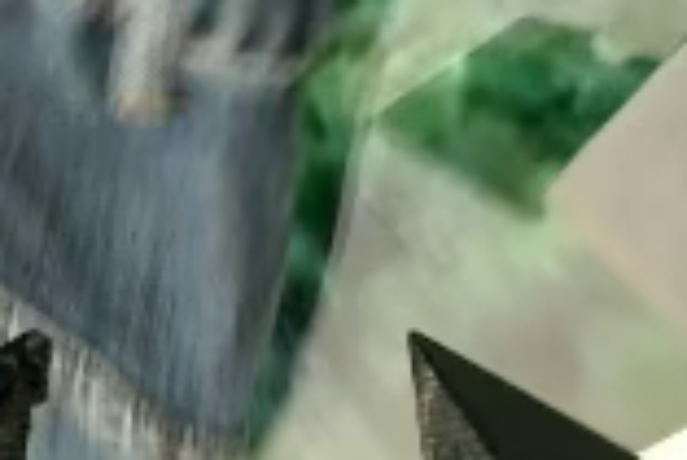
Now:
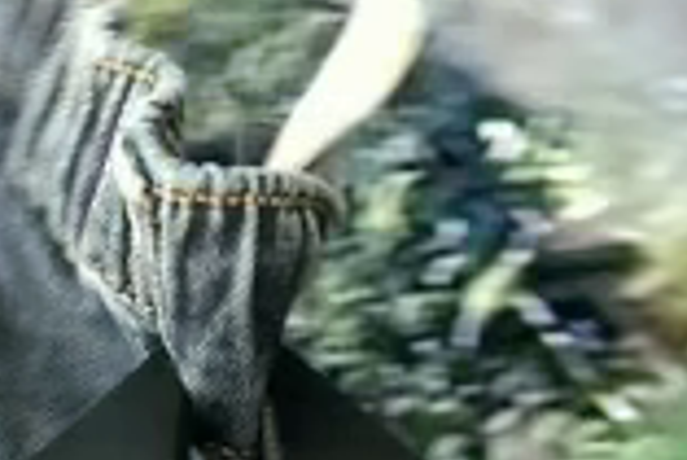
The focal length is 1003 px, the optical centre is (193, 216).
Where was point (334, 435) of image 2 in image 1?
on the gripper
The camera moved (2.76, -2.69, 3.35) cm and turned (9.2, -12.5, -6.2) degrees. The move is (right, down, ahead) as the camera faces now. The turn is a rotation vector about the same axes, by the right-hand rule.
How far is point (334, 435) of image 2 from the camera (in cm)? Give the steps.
Match in image 1: it moves with the camera, so can't triangulate
Estimated depth ~ 11.9 cm
